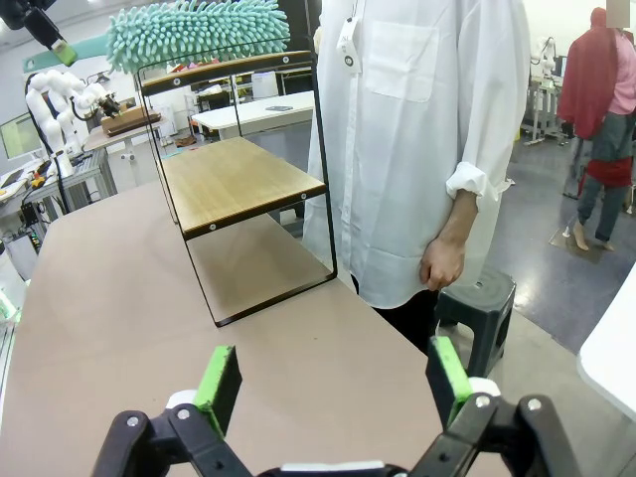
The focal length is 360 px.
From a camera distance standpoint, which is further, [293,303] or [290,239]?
[290,239]

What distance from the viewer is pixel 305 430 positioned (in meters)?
0.352

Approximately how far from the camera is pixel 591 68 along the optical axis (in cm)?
132.2

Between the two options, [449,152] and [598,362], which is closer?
[598,362]

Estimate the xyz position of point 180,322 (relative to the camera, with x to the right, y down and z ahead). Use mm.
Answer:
(-213, 114, 516)

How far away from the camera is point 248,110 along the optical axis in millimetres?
2012

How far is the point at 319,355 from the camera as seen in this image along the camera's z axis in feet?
1.450

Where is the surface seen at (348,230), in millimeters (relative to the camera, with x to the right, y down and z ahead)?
(63, -40, 757)

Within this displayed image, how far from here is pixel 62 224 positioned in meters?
0.909

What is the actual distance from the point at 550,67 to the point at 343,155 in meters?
4.225

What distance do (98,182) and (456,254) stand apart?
225.7cm

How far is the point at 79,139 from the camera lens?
222.5 centimetres

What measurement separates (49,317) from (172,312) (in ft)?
0.933

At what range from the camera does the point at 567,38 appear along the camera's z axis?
3.034 meters

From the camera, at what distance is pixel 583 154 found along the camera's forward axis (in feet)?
6.678

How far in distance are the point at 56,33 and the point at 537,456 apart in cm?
61.5

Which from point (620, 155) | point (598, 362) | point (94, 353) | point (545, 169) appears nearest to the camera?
point (598, 362)

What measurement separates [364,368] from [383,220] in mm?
332

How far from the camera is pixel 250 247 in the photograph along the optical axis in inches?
26.73

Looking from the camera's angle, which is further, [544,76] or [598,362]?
[544,76]

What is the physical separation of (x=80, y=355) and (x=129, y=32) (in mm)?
493

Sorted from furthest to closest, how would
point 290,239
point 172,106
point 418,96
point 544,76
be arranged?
point 172,106, point 544,76, point 290,239, point 418,96

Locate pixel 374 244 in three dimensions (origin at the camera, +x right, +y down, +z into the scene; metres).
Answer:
(0.111, -0.008, 0.711)
